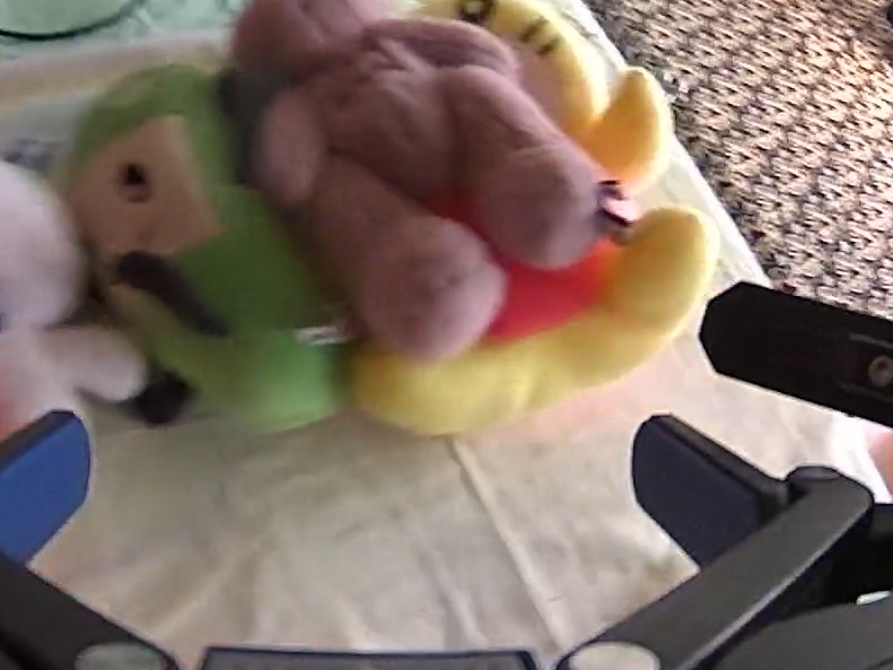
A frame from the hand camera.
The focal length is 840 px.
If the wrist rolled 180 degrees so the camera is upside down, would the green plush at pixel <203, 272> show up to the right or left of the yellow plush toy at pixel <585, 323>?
Right
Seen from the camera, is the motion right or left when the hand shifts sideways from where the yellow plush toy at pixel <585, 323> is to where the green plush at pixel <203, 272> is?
Left
